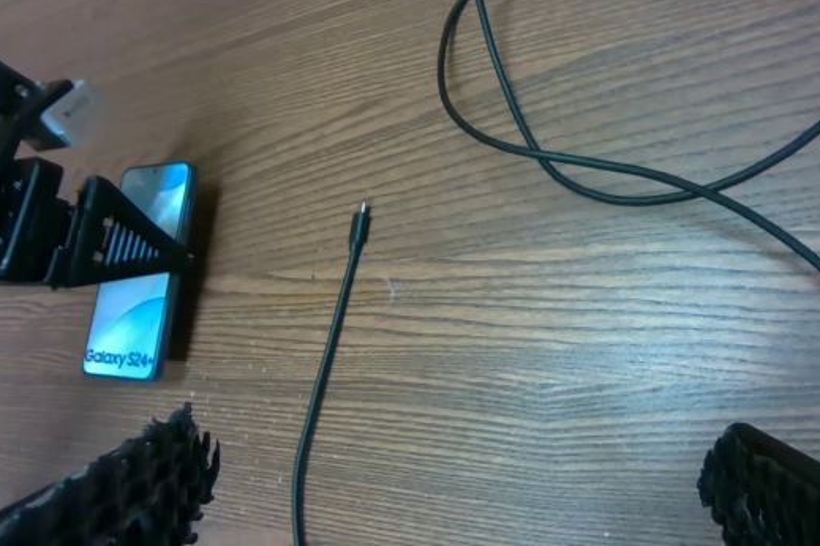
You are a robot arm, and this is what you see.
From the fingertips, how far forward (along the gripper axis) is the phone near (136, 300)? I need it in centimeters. The phone near (136, 300): 23.9 cm.
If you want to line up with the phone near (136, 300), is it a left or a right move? The phone near (136, 300)? left.
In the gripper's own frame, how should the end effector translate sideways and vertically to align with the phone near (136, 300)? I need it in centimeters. Move 23.6 cm left and 10.3 cm down.
